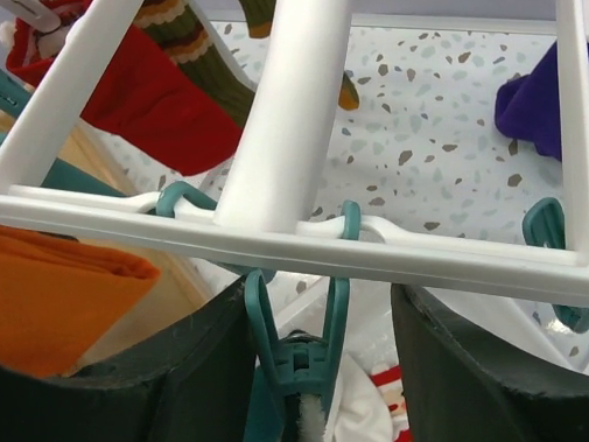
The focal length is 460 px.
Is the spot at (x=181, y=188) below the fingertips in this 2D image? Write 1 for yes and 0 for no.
0

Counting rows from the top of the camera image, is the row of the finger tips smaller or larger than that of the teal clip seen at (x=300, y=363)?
smaller

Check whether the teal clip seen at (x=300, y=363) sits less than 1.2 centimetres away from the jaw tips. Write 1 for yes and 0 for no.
0

